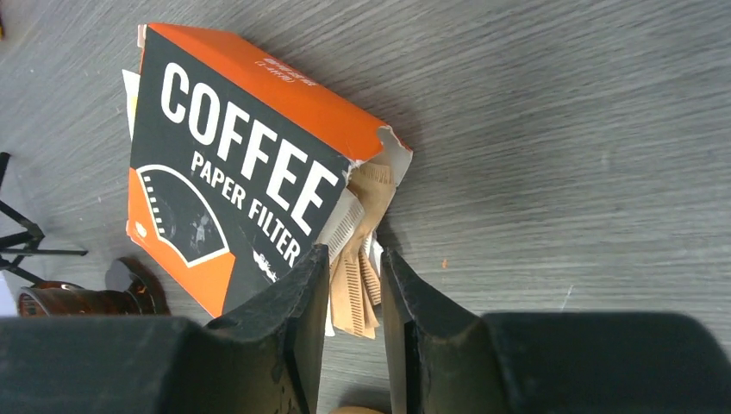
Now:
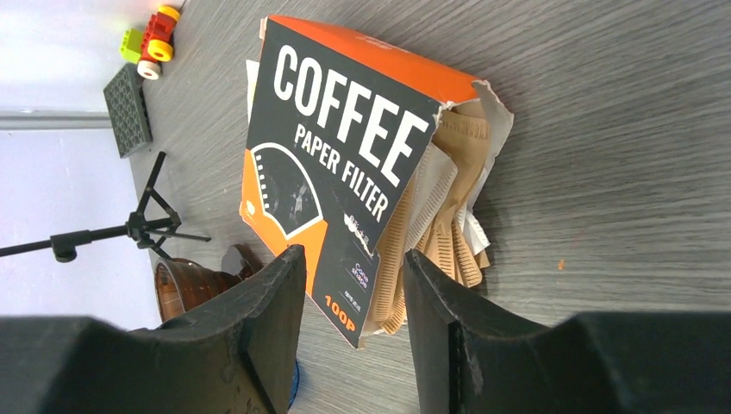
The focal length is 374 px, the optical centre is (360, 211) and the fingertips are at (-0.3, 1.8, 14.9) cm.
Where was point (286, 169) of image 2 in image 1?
[183, 196]
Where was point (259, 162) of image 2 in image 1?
[148, 184]
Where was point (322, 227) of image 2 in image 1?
[229, 259]
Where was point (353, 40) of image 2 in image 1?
[252, 67]
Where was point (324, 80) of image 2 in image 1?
[223, 112]
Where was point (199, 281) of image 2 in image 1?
[79, 305]
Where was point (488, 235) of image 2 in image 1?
[382, 240]
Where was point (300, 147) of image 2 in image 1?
[198, 176]
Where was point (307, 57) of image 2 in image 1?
[200, 82]
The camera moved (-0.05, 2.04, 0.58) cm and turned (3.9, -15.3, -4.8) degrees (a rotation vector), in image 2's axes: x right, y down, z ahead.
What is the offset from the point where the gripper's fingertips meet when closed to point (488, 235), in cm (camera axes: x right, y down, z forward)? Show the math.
Match in image 1: (382, 240)
Lens distortion: small
With the camera's turn undone = (382, 240) rotated by (-3.9, 15.3, 4.8) degrees = (483, 274)
Shift in y = 274 − 235 = 39 px
Pixels from centre = 274 − 211 = 63 px
Depth = (focal length × move down − pixels from centre × move ahead) / shift = (374 × 2.04 − 63 × 0.58) / 39 = (762.96 − 36.54) / 39 = 726.42 / 39 = 18.6 cm
Right of the camera = (x − centre x) × depth / focal length = (488 − 360) × 18.6 / 374 = 6.4 cm
Down from the camera = (y − centre y) × depth / focal length = (235 − 211) × 18.6 / 374 = 1.2 cm
Offset = (right, down, depth) − fingertips = (6.4, 1.2, 18.6) − (-0.3, 1.8, 14.9) = (6.7, -0.6, 3.7) cm
Between the fingers? no
